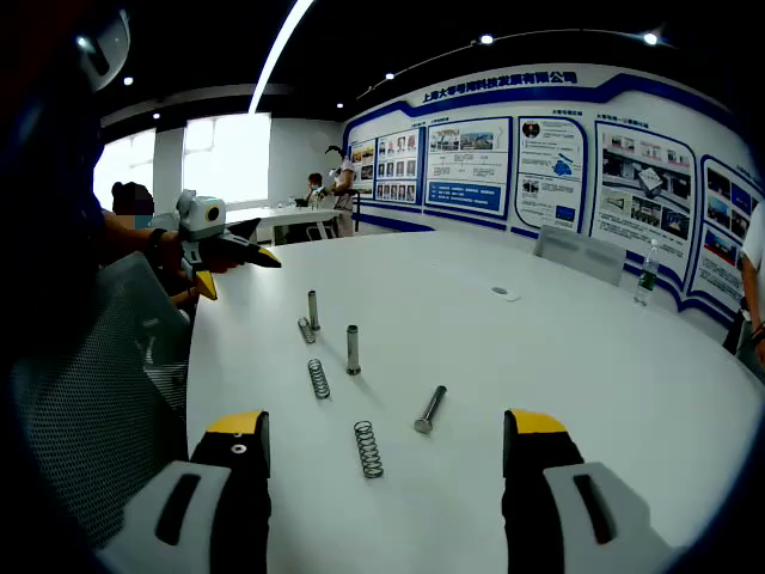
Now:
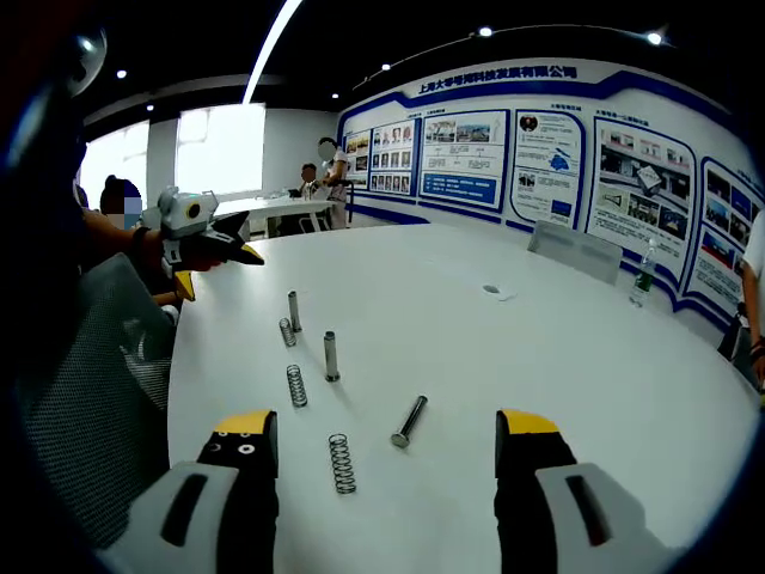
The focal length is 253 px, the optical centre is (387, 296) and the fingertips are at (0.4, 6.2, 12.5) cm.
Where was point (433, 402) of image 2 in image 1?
[450, 393]
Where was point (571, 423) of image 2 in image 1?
[578, 418]
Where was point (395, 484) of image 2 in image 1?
[419, 469]
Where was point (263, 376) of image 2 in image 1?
[284, 370]
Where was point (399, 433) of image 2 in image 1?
[423, 419]
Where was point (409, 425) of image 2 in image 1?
[431, 411]
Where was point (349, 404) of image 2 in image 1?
[371, 395]
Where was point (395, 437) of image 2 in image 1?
[418, 422]
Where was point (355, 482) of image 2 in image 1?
[382, 466]
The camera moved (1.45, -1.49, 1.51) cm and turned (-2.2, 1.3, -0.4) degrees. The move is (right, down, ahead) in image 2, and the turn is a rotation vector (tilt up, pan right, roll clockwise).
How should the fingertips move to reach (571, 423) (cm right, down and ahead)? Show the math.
In image 1: (578, 418)
Lens distortion: too large to triangulate
Depth ≈ 19.4 cm
Right of the camera ≈ 20.1 cm
Down from the camera ≈ 13.9 cm
From the fingertips = (right, down, depth) - fingertips = (20.1, 13.9, 19.4) - (0.4, 6.2, 12.5) = (19.7, 7.7, 6.9) cm
Would closing now pinch that exact spot? no
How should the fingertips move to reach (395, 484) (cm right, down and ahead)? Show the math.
In image 1: (419, 469)
Lens distortion: too large to triangulate
Depth ≈ 15.5 cm
Right of the camera ≈ 0.6 cm
Down from the camera ≈ 14.5 cm
From the fingertips = (right, down, depth) - fingertips = (0.6, 14.5, 15.5) - (0.4, 6.2, 12.5) = (0.2, 8.3, 3.0) cm
Would closing now pinch that exact spot? no
